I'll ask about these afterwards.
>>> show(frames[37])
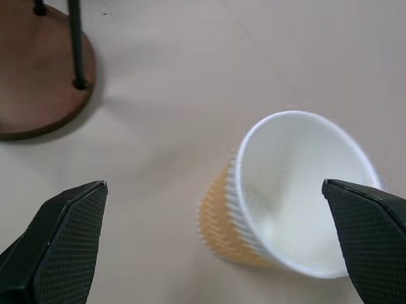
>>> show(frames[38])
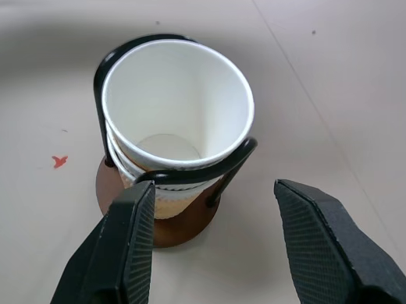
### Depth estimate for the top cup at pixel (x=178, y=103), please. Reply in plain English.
Around 211 millimeters.

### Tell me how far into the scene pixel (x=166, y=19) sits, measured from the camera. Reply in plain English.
342 millimeters.

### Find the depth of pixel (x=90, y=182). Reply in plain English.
It's about 247 millimeters away.

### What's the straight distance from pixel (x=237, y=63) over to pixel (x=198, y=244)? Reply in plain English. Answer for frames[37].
Roughly 154 millimeters.

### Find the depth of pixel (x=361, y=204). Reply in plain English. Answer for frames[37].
Maybe 84 millimeters.

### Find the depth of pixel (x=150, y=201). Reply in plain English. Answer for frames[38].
I'd say 91 millimeters.

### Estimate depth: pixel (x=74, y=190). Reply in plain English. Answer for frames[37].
Somewhere near 86 millimeters.

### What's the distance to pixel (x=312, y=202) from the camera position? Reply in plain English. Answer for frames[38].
I'd say 80 millimeters.

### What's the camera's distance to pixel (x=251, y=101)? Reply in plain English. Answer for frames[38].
Its depth is about 166 millimeters.

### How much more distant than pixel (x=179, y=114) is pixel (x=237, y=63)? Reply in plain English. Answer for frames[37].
38 millimeters farther.

